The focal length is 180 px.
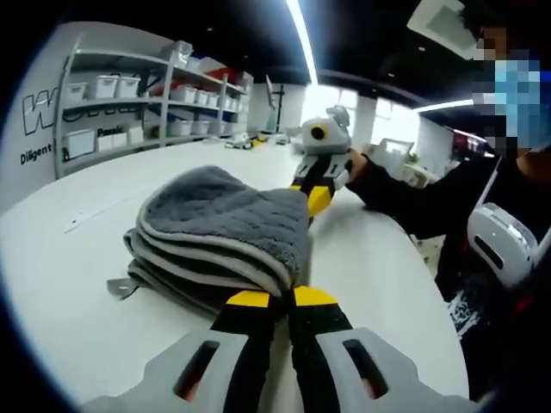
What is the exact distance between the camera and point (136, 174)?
0.44 metres

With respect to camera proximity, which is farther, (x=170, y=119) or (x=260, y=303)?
(x=170, y=119)

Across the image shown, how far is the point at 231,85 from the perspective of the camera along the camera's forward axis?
3201 millimetres

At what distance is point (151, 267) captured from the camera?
0.13 meters

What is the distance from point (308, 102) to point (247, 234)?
597.7cm

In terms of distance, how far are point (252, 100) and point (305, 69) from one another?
194.4 centimetres

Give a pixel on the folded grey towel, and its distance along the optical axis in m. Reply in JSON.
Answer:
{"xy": [219, 234], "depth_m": 0.109}

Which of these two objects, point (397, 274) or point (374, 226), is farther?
point (374, 226)

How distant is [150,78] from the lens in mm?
1753

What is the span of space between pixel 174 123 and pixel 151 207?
3.08 m

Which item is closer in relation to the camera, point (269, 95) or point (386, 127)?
point (269, 95)

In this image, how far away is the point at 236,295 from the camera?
93mm

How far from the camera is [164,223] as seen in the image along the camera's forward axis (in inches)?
5.31

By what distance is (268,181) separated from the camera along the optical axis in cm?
49.2

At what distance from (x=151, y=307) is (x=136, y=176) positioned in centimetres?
47.0

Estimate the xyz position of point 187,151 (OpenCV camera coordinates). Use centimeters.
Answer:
(-49.8, -29.8, 87.1)

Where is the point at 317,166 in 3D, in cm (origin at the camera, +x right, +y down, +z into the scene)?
(6.5, -6.7, 30.2)

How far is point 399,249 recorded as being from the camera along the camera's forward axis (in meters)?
0.25

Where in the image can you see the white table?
[52, 284]
